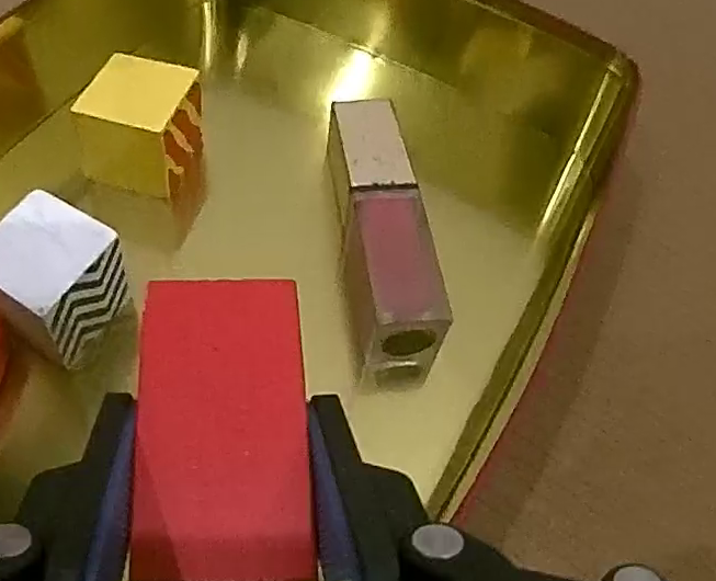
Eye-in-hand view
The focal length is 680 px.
Along the camera's viewing axis, the spot at pixel <237, 177> is 0.229 m out.
Between the spot at pixel <374, 535> and the spot at pixel <704, 221>, the one lying at greater depth is the spot at pixel <704, 221>.
The distance from the camera to the spot at pixel <423, 331> is 0.181 m.
Straight-line distance, the spot at pixel <162, 269> to the spot at pixel <423, 331>: 0.084 m.
